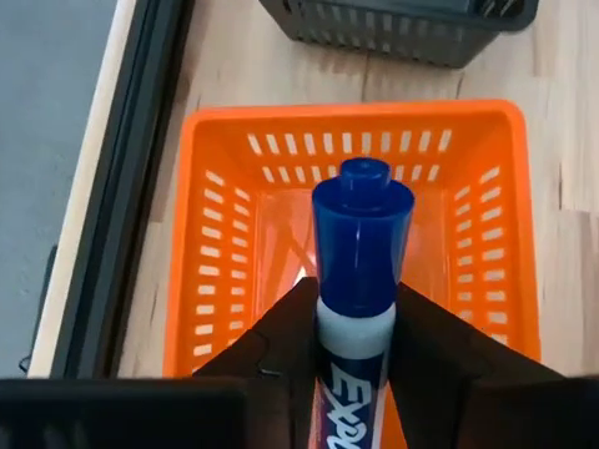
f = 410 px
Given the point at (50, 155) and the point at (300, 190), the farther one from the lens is the point at (50, 155).
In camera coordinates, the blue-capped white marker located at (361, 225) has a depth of 68 mm.
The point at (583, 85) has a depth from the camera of 178 mm.
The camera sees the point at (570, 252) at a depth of 167 mm.
